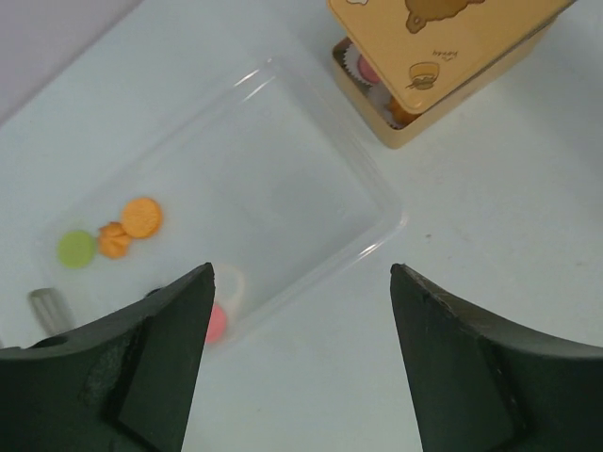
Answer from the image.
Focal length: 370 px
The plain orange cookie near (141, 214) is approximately 5 centimeters in width.
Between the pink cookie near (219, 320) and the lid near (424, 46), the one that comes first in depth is the lid.
